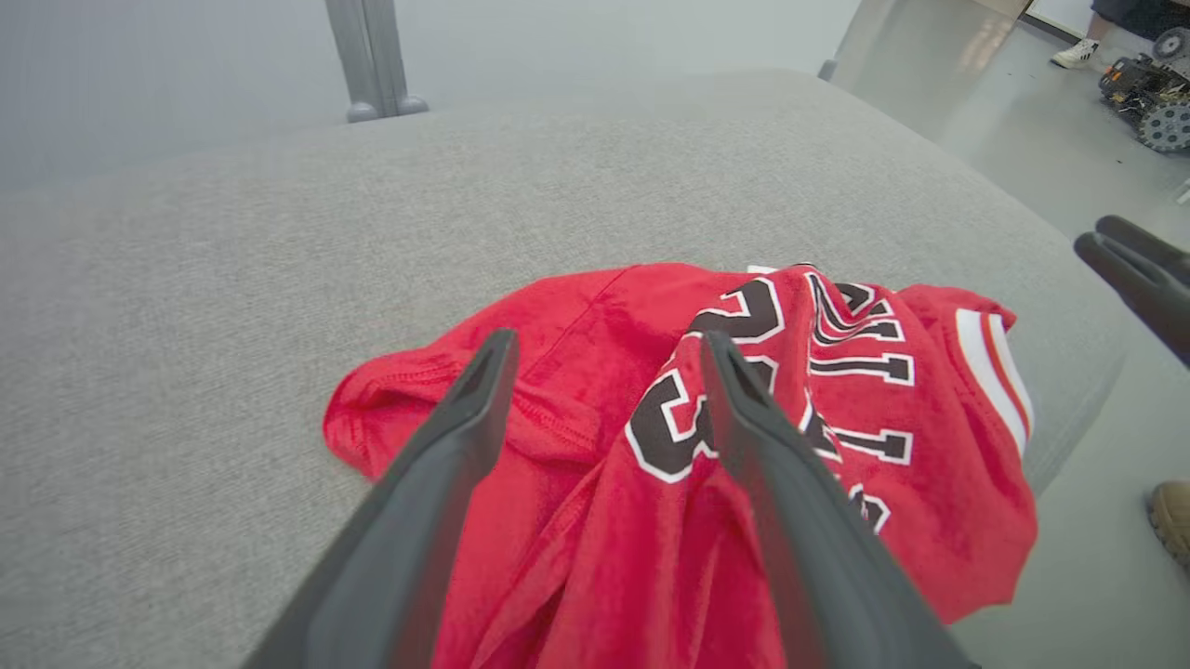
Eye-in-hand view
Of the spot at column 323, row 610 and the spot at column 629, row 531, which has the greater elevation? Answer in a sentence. It's the spot at column 323, row 610.
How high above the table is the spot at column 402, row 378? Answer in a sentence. Its height is 22 mm.
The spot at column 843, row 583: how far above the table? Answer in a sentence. It's 138 mm up.
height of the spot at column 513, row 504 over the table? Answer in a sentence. Its height is 0 mm.
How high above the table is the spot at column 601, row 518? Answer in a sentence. Its height is 30 mm.
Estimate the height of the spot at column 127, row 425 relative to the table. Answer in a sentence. Its height is 0 mm.
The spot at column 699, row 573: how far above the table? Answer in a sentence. It's 18 mm up.
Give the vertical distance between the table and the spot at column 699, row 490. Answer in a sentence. It's 31 mm up.
